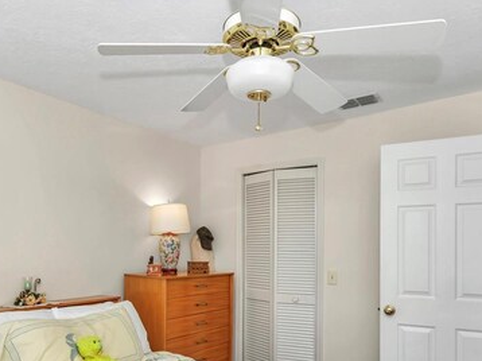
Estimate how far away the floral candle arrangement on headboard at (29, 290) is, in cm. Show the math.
Edge pixels: (13, 301), (46, 301)
Real size ≈ 21.3 cm
Size in the image = 46 − 13 = 33 px
Focal length ≈ 410 px
Depth = focal length × real size ÷ size in the image = 410 × 21.3 ÷ 33 = 264.6 cm
